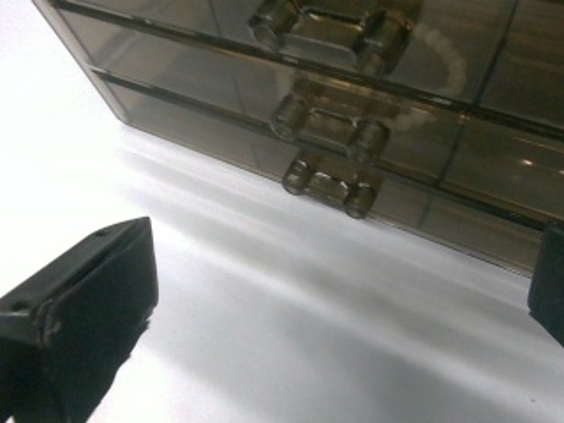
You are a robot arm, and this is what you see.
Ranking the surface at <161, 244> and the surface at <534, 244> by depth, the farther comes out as the surface at <161, 244>.
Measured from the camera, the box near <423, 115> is 9.9 cm away.
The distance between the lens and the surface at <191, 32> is 11.7 cm.
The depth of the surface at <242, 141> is 15.5 cm.
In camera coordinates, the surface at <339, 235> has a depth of 15.6 cm.
